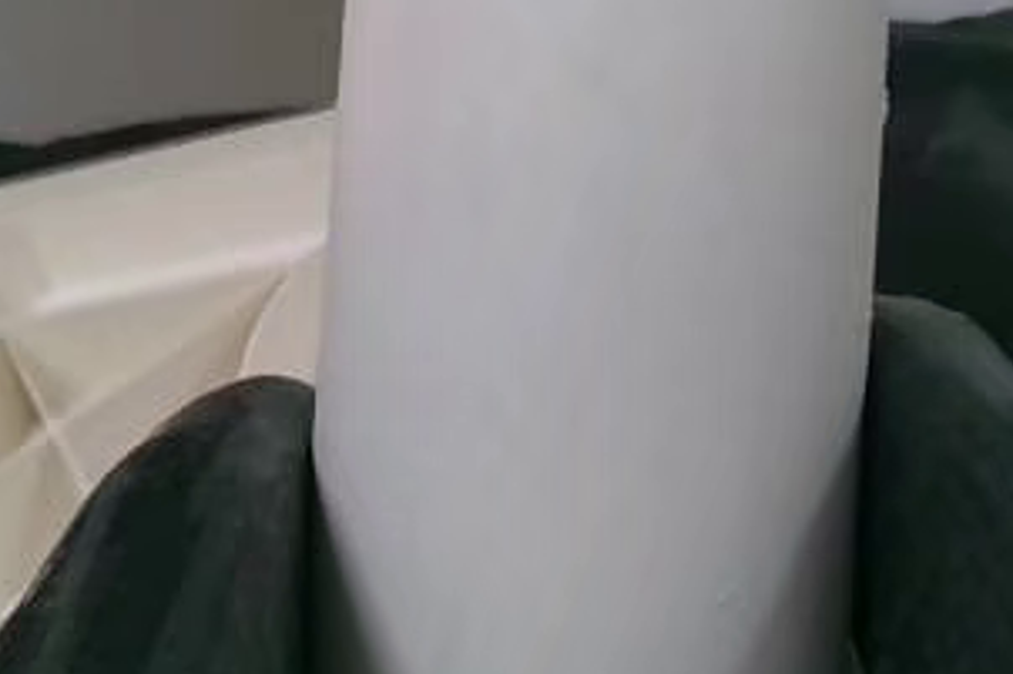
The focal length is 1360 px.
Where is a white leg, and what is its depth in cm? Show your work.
Pixel: (608, 119)
Edge pixels: (329, 272), (865, 298)
Size in the image = √((865 − 329)² + (298 − 272)²) = 537 px
Real size ≈ 3.0 cm
Distance from the camera = focal length × real size / size in the image = 1360 × 3.0 / 537 = 7.6 cm
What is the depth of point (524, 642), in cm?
7.3
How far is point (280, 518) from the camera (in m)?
0.07
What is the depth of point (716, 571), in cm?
7.4
